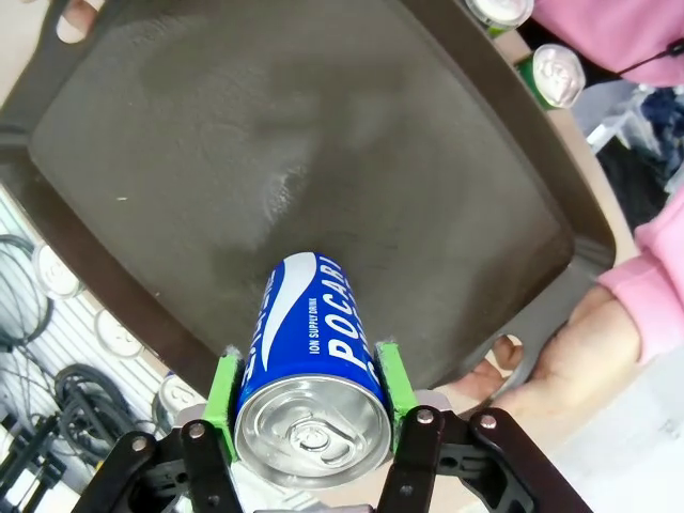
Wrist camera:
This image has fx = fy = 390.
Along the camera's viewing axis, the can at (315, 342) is 5 inches out.
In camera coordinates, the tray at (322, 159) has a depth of 9 inches.
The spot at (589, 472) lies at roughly 49 inches from the camera.
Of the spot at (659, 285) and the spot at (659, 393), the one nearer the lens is the spot at (659, 285).
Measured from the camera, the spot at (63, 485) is 25 inches away.
